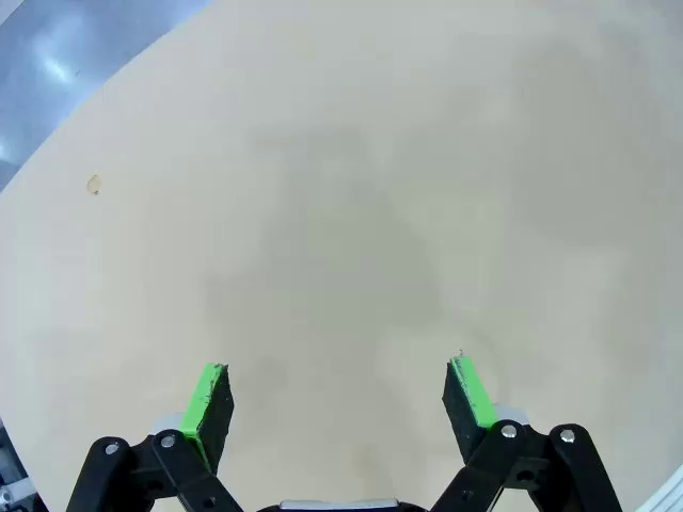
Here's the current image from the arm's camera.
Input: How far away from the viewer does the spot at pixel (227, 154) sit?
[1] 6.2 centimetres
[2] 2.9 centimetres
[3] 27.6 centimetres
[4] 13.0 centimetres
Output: [3]
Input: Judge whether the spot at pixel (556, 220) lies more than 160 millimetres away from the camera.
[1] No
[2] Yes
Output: [2]
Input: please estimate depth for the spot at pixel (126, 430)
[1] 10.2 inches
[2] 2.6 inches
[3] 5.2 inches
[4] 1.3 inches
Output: [1]
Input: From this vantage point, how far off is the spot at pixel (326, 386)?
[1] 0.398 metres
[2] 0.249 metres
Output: [2]
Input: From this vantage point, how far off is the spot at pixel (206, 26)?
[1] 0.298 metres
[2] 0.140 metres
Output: [1]
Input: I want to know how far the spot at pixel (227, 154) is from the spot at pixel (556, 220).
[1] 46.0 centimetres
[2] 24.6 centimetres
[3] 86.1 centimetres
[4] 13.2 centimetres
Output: [2]
